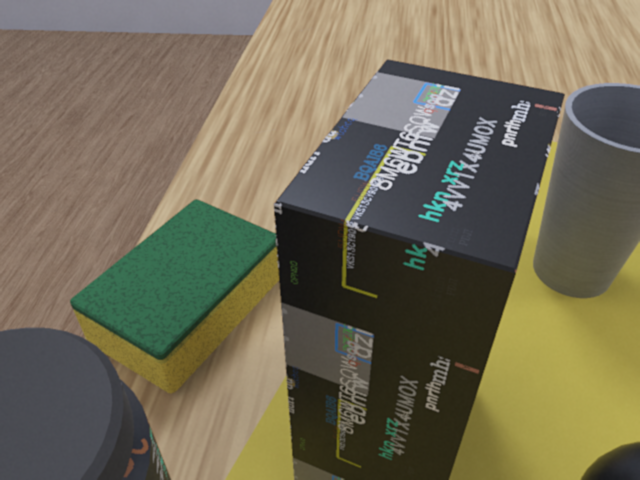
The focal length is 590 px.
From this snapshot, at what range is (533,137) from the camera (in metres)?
0.17

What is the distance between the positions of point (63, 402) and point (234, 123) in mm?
387

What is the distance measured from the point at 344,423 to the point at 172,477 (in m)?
0.11

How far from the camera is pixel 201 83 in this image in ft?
7.17

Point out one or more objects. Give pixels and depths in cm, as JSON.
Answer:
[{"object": "cup", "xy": [592, 192], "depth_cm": 29.5}]

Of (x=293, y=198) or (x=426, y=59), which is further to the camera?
(x=426, y=59)

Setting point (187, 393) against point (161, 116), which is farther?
point (161, 116)

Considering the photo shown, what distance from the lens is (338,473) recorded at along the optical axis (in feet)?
0.77

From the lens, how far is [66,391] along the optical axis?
133 millimetres

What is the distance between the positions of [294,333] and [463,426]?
59mm

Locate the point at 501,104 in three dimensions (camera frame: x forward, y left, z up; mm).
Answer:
(185, -57, 43)

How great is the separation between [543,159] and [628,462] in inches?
5.02

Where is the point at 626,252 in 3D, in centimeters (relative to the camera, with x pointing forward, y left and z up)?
(32.2, -16.8, -0.7)

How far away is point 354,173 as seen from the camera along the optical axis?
0.16 meters

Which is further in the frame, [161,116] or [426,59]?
[161,116]

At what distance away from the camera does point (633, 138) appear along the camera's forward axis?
0.33 m

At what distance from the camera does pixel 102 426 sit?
127mm

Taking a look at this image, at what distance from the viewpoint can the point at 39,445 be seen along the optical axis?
0.12 m
